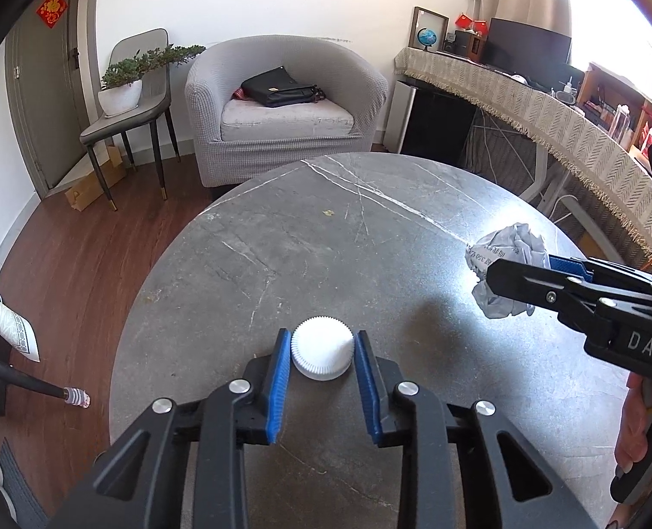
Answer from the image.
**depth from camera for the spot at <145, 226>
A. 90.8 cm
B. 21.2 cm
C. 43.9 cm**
A. 90.8 cm

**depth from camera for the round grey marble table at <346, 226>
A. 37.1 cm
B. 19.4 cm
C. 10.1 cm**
B. 19.4 cm

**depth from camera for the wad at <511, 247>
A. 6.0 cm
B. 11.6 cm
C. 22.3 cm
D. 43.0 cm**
B. 11.6 cm

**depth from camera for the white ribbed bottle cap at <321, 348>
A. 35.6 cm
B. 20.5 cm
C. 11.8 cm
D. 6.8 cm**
C. 11.8 cm

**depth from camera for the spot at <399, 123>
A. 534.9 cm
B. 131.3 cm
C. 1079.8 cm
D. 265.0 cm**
B. 131.3 cm

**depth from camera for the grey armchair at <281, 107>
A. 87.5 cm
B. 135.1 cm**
A. 87.5 cm

